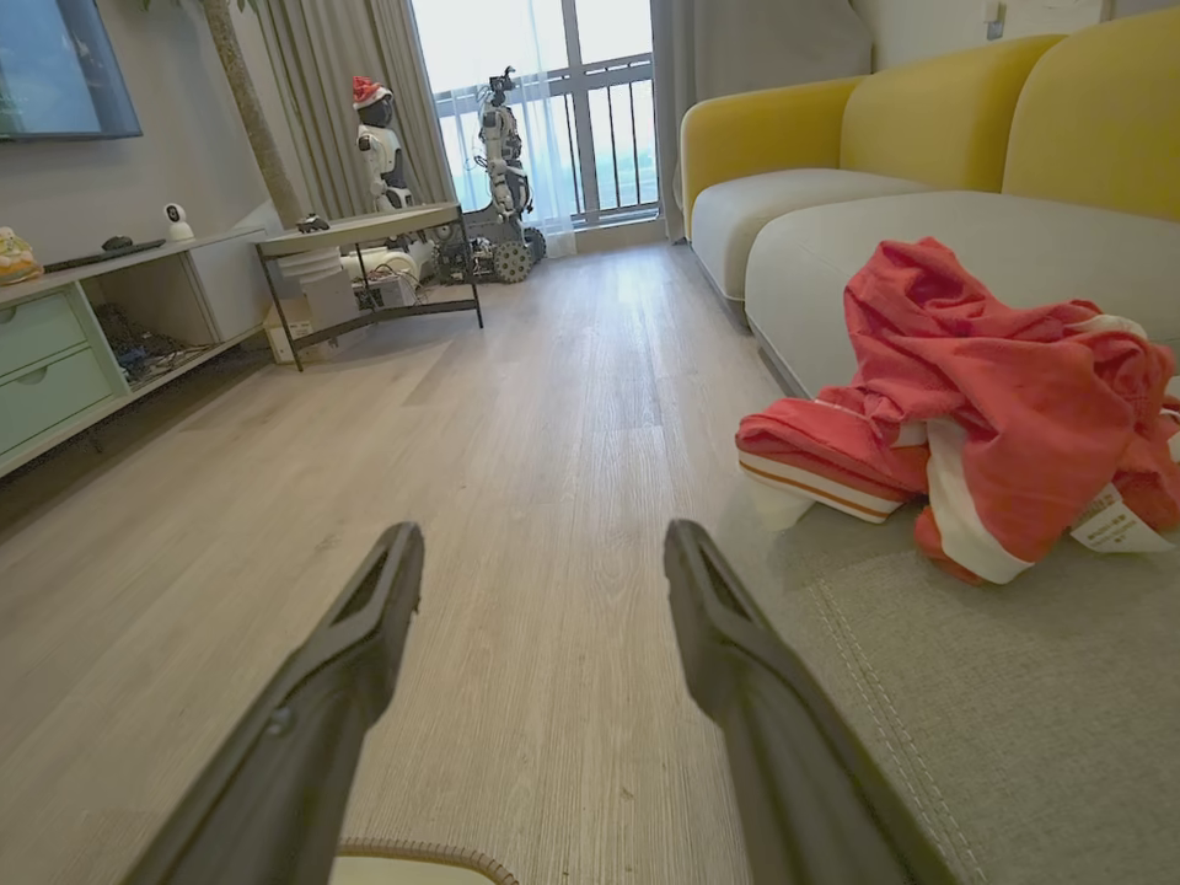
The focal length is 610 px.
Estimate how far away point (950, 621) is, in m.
0.287
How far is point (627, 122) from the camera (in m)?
3.437
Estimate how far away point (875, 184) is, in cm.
163.3
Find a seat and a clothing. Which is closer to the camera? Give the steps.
Seat: at (1106, 713), depth ≈ 22.7 cm
Clothing: at (996, 405), depth ≈ 27.9 cm
Compare the depths: 22.7 < 27.9
Closer to the camera: seat
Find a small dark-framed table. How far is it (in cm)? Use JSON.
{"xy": [385, 224], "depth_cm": 207.7}
